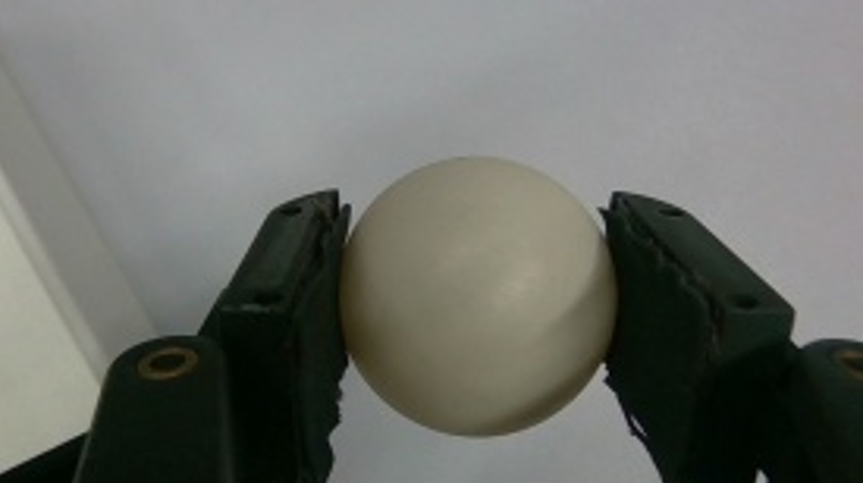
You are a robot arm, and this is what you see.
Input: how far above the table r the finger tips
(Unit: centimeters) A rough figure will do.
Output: 10 cm
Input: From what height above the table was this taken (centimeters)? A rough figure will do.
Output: 21 cm
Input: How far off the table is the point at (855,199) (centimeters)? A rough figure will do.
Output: 0 cm
